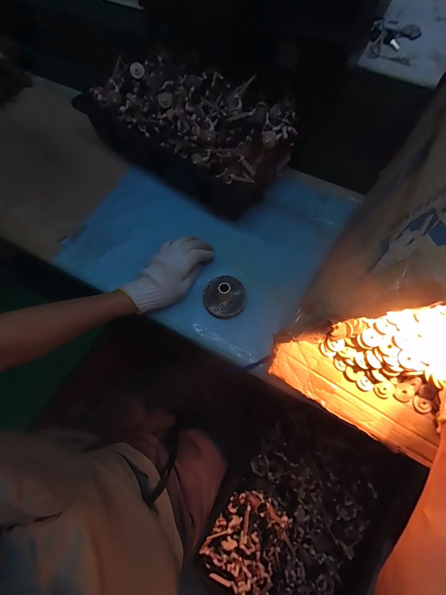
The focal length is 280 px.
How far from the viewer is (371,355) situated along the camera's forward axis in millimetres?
440

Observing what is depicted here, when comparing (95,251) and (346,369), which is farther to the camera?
(95,251)

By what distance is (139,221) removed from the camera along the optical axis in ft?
1.934

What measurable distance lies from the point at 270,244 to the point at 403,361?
0.307m

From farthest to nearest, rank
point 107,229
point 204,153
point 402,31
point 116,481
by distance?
1. point 402,31
2. point 107,229
3. point 204,153
4. point 116,481

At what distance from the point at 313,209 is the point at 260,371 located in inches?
13.79

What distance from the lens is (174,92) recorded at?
1.833 ft

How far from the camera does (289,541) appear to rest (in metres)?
0.609

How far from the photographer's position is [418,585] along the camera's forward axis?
240mm

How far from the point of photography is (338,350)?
45.9 centimetres

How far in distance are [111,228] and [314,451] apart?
2.167 ft

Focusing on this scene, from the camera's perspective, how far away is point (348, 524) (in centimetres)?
59.6

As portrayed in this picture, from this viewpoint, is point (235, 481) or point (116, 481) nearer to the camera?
point (116, 481)

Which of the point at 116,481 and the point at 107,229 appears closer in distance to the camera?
the point at 116,481

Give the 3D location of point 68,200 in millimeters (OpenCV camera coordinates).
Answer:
(-341, -214, 625)

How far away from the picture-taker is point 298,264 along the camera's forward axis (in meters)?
0.554

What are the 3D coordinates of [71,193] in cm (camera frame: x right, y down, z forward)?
(-33.7, -23.1, 63.0)

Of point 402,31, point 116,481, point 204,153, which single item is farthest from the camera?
point 402,31

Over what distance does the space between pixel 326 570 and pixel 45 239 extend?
2.904 ft

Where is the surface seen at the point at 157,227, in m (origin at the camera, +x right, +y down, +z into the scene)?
(-0.135, -0.145, 0.585)

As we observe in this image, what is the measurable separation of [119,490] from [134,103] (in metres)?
0.678

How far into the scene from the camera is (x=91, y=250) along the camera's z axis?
570 mm

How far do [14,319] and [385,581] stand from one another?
0.519 m
